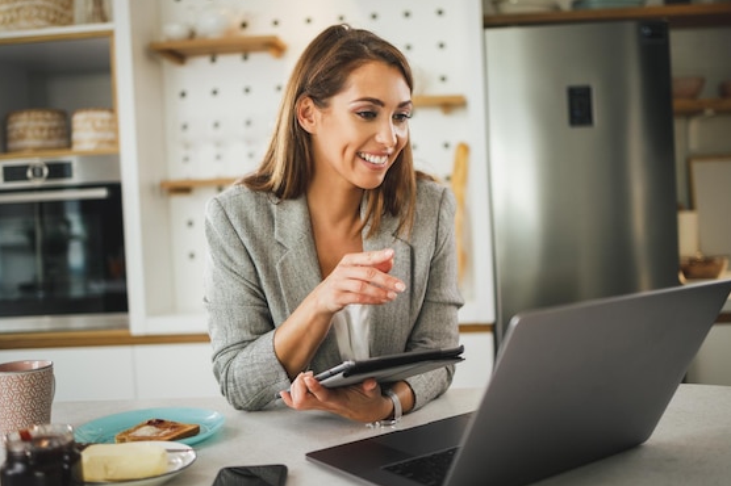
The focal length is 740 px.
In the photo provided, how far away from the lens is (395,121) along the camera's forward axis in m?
1.59

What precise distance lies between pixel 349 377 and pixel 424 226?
0.65 metres

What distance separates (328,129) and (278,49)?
166 centimetres

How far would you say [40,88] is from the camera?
3403 millimetres

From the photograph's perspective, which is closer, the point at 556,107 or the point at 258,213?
the point at 258,213

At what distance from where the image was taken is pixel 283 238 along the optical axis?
157 cm

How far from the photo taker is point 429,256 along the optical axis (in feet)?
5.31

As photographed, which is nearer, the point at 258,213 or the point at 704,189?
the point at 258,213

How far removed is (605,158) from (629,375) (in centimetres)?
208

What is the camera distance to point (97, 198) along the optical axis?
302 cm

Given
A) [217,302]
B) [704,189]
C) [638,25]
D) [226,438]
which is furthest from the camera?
[704,189]

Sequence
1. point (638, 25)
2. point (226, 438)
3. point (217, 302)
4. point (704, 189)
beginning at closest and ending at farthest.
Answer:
point (226, 438) < point (217, 302) < point (638, 25) < point (704, 189)

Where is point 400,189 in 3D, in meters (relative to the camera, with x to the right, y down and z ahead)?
(0.08, -0.12, 1.67)

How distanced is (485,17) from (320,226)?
1.75 meters

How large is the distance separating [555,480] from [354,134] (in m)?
0.89

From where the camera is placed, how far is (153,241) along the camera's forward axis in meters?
3.15

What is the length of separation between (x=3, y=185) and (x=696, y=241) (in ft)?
9.69

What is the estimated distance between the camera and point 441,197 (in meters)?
1.72

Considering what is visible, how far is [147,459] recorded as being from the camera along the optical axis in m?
0.89

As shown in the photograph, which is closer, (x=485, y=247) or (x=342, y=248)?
(x=342, y=248)

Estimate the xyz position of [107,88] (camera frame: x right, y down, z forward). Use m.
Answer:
(-1.17, -0.70, 3.39)

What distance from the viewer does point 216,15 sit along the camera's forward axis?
3.08 metres

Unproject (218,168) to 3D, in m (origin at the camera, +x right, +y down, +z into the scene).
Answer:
(-0.65, -0.33, 3.31)
